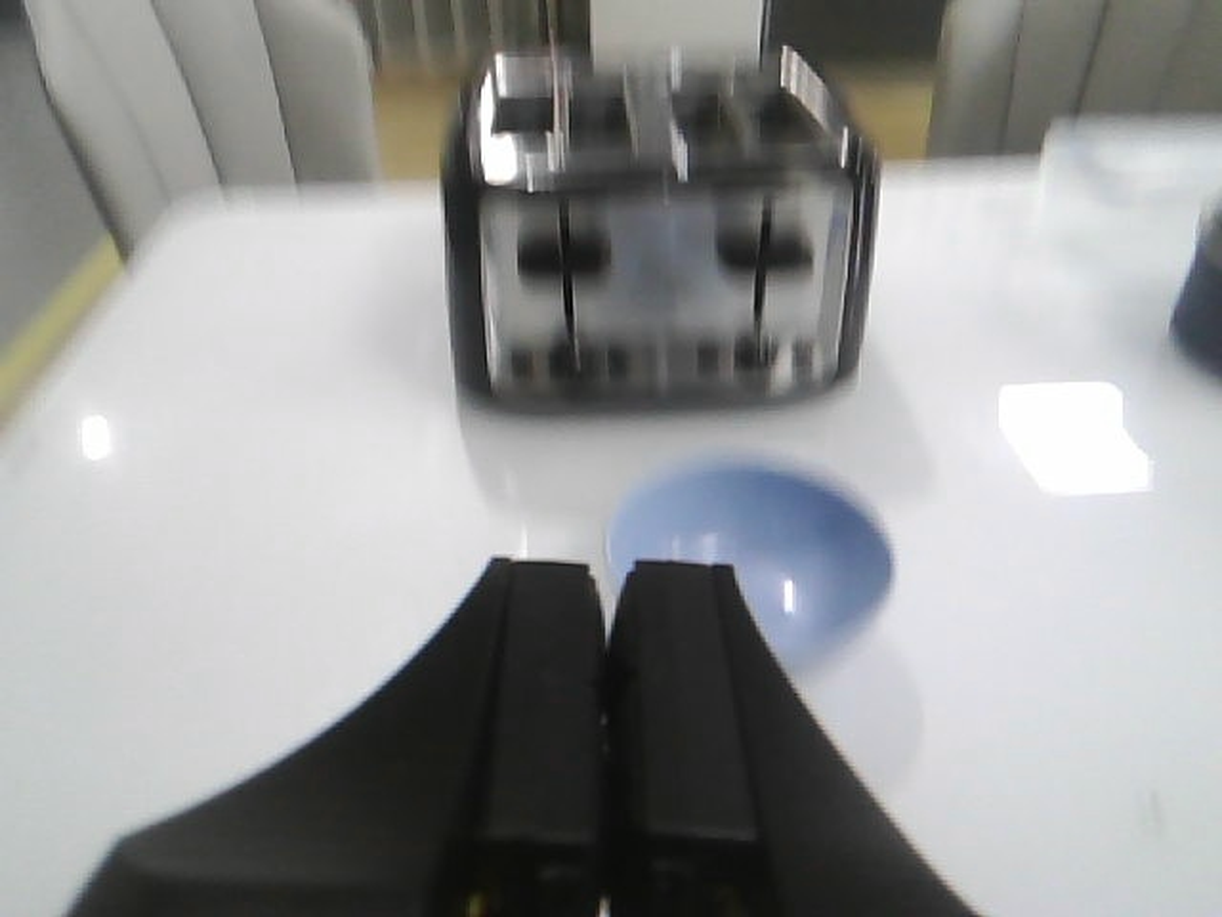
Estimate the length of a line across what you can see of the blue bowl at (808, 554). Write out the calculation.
Physical span ≈ 12.8 cm
Opposite edges: (633, 490), (871, 608)
Apparent span = √((871 − 633)² + (608 − 490)²) = 266 px
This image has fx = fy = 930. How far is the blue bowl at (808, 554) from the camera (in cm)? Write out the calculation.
Distance from the camera = focal length × physical span ÷ apparent span = 930 × 12.8 ÷ 266 = 44.8 cm
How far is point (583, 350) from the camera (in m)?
0.581
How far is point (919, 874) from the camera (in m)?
0.067
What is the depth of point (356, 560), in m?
0.516
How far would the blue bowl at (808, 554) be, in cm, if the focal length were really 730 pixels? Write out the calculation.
Distance from the camera = focal length × physical span ÷ apparent span = 730 × 12.8 ÷ 266 = 35.1 cm
